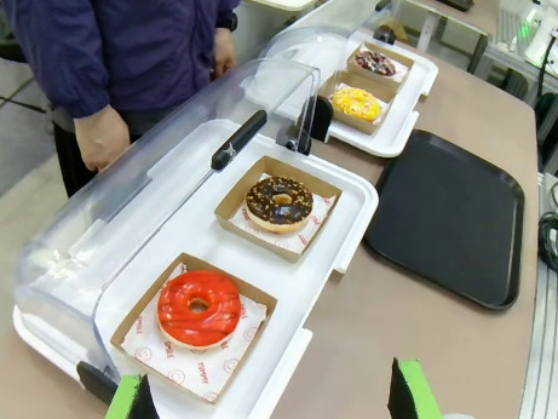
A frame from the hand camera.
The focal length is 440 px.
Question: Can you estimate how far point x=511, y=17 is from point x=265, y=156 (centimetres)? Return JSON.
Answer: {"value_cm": 235.2}

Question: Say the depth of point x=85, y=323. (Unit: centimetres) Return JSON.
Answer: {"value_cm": 32.9}

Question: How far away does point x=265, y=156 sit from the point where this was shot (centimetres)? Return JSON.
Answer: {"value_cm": 63.4}

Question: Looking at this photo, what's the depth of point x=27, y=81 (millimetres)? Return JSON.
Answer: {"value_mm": 2103}

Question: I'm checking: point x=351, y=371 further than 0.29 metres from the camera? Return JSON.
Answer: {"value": true}

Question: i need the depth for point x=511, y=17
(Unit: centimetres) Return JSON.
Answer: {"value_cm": 218.4}

